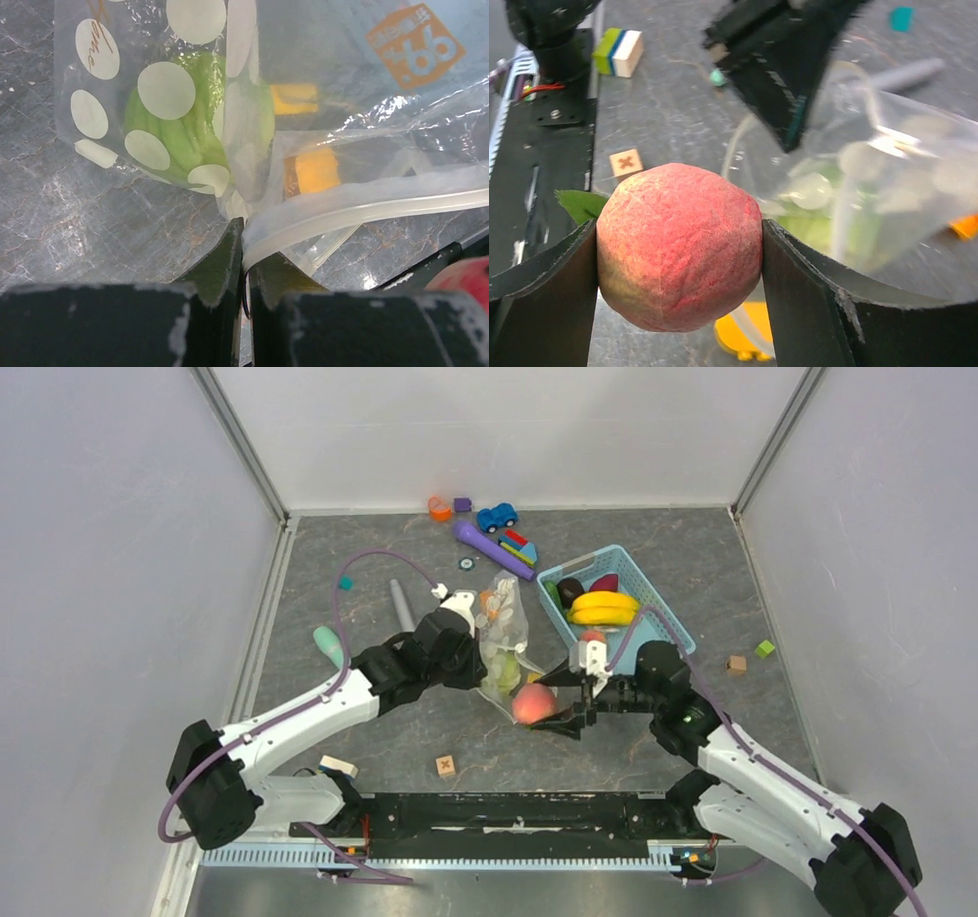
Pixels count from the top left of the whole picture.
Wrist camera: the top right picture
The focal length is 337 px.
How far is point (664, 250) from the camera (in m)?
0.111
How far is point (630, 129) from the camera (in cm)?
42.7
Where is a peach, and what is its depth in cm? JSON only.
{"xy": [679, 245], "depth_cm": 11.2}
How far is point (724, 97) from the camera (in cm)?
45.5
